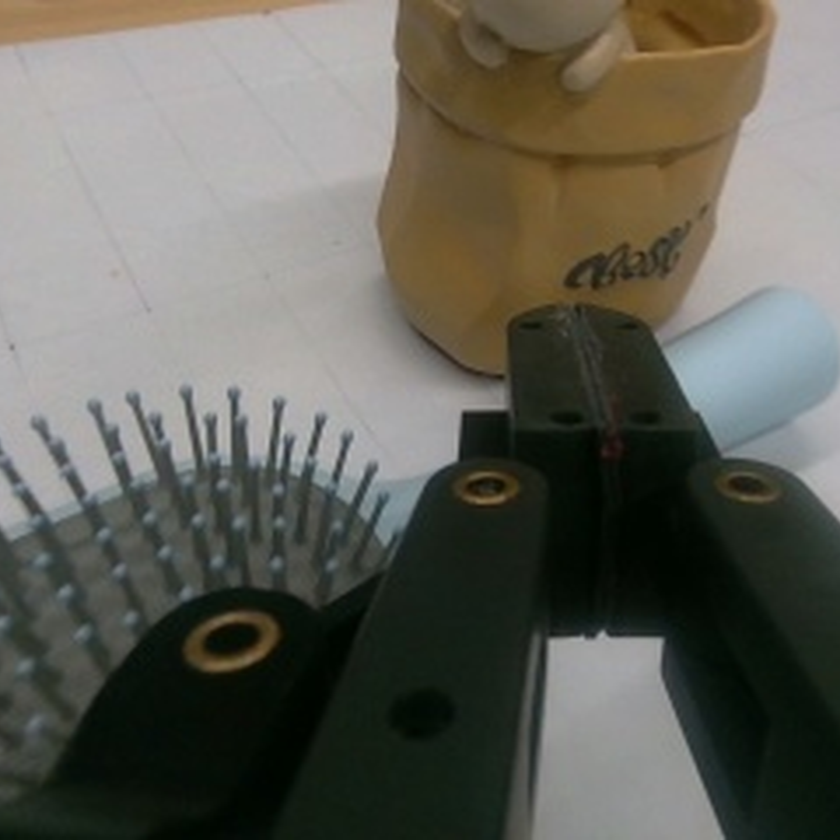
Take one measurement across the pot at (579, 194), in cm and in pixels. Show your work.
True span ≈ 7.6 cm
Opposite edges: (386, 187), (722, 187)
Apparent span = 722 - 386 = 336 px
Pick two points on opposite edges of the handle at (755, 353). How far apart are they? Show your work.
True span ≈ 2.9 cm
Opposite edges: (729, 306), (792, 419)
Apparent span = sqrt((792 - 729)^2 + (419 - 306)^2) = 129 px
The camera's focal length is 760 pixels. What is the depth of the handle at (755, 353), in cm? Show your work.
Depth = focal length * true span / apparent span = 760 * 2.9 / 129 = 17.1 cm
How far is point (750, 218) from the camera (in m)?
0.246
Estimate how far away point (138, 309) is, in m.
0.189
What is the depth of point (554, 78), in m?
0.132
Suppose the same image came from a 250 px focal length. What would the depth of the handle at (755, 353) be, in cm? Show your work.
Depth = focal length * true span / apparent span = 250 * 2.9 / 129 = 5.6 cm
